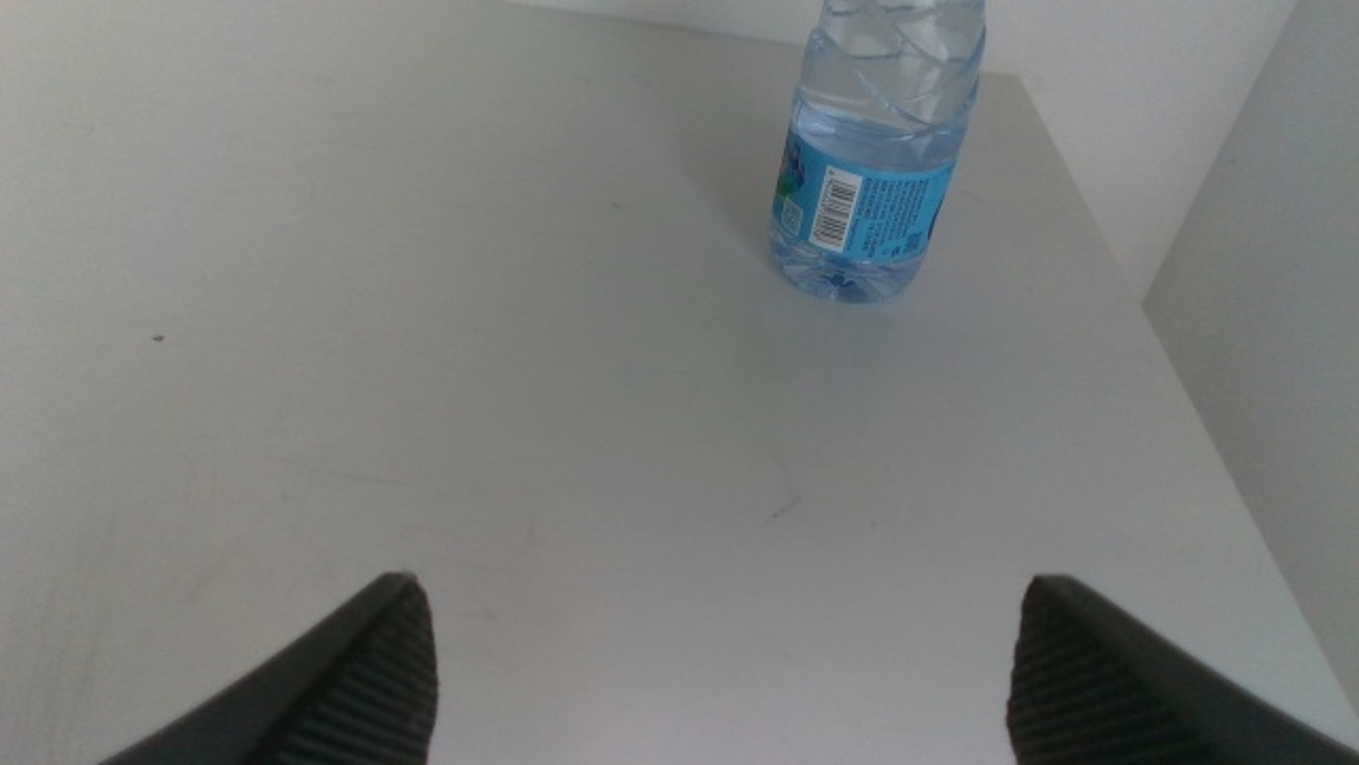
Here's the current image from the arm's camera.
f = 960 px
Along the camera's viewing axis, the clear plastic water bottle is 33.9 cm out.
